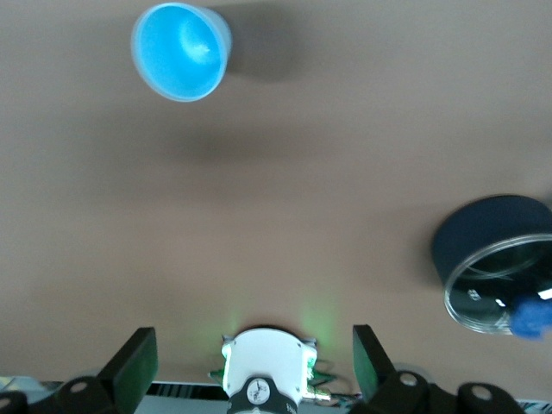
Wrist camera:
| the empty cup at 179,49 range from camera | 34.1 centimetres |
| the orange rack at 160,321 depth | can't see any orange rack |
